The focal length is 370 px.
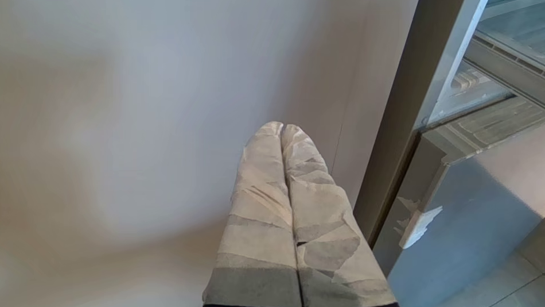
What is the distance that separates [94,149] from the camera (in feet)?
0.97

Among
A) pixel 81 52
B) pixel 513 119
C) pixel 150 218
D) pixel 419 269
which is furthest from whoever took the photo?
pixel 419 269

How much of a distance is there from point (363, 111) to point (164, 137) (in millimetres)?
250

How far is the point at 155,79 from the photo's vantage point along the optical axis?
11.29 inches

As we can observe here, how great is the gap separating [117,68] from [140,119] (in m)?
0.05

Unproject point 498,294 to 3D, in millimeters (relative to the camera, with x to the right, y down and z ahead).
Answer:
(701, 440, 1213)

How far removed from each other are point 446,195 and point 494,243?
20.85 inches

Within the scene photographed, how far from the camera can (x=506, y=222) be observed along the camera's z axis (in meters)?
0.85

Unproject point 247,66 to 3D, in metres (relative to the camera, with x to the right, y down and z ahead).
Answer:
(-0.022, -0.074, 0.328)

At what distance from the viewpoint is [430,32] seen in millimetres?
436

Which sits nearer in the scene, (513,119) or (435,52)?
(435,52)

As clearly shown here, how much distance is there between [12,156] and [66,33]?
102mm

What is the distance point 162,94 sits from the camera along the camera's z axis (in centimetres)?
30.0

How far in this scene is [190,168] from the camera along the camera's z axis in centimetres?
36.9

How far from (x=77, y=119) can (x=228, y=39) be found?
130 mm

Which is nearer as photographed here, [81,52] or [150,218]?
[81,52]

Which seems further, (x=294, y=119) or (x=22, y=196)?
(x=294, y=119)

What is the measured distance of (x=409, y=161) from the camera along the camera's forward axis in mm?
556

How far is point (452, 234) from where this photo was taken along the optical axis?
69.1 centimetres

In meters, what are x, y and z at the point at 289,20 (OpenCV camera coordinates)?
(0.014, -0.111, 0.321)

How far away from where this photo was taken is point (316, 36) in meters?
0.35

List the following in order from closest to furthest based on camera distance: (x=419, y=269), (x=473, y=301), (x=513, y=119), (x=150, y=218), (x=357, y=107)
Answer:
1. (x=150, y=218)
2. (x=357, y=107)
3. (x=513, y=119)
4. (x=419, y=269)
5. (x=473, y=301)

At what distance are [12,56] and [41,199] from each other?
0.415 ft
